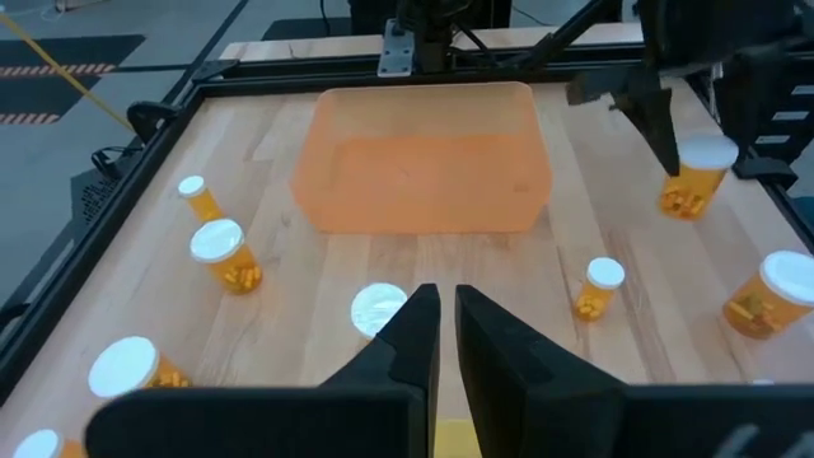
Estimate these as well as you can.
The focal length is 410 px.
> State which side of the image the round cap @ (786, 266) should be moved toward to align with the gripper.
left
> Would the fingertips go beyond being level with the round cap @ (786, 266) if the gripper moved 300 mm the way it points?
yes
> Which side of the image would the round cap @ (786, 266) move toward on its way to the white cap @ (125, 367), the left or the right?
left
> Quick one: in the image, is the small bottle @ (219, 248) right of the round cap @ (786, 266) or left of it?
left
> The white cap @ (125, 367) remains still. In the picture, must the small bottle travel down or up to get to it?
down
